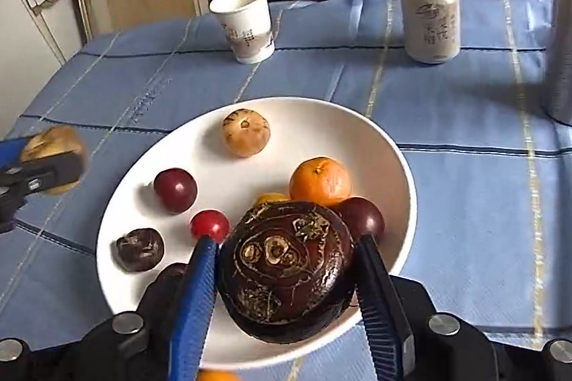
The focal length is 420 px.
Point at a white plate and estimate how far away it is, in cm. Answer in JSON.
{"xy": [305, 127], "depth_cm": 38.4}
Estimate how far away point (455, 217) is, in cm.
30.0
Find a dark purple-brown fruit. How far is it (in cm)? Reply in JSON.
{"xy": [287, 282], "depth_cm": 10.5}
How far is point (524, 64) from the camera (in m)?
0.407
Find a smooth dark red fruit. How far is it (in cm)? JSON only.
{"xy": [175, 188], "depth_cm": 33.9}
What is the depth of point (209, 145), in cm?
40.1
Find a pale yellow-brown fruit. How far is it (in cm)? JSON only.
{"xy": [245, 130], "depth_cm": 37.1}
